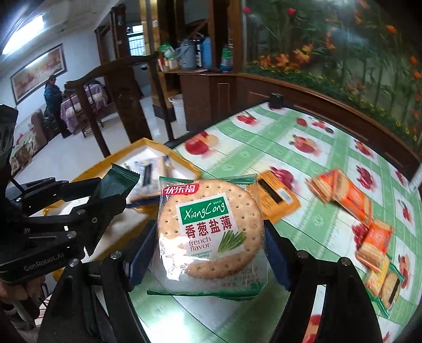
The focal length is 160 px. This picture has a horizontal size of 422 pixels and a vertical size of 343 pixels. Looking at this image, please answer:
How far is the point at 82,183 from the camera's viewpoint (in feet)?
0.442

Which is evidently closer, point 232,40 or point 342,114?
point 342,114

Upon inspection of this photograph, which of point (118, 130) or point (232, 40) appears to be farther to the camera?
point (118, 130)

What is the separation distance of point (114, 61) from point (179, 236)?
27.11 inches

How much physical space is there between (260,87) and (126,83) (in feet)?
3.431

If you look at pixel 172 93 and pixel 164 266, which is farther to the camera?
pixel 172 93

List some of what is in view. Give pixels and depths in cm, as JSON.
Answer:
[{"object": "tabletop", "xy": [263, 152], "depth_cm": 35.5}, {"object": "round cracker pack", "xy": [211, 237], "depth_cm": 9.9}, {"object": "orange flat packet", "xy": [277, 198], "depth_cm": 24.4}]

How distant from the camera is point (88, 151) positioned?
5.902 feet

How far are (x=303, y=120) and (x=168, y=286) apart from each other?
1.936ft

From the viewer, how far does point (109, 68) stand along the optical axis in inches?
16.82

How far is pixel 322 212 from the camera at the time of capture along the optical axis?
0.769 ft

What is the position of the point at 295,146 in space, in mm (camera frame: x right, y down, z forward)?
(222, -82, 370)

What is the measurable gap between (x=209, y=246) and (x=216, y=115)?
1.562 metres

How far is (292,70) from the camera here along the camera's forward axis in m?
0.920

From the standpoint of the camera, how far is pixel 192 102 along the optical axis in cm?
155.7

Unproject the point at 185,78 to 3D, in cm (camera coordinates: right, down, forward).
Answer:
(-23.5, -99.7, 138.7)

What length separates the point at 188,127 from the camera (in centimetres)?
185.2

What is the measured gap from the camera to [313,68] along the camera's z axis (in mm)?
810
